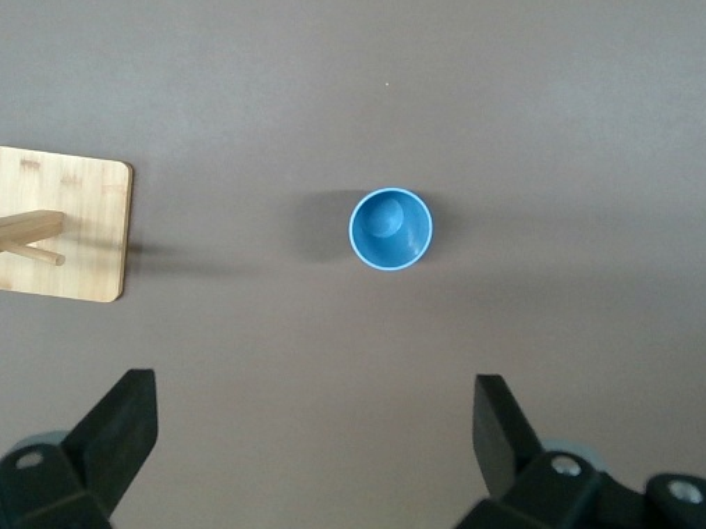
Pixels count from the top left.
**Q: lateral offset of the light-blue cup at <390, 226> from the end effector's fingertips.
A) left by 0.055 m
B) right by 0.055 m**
B) right by 0.055 m

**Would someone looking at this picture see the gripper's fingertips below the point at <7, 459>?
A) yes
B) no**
B) no

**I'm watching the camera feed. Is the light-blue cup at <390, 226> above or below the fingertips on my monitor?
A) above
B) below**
A) above

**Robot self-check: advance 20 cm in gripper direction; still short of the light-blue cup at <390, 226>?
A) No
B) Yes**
B) Yes

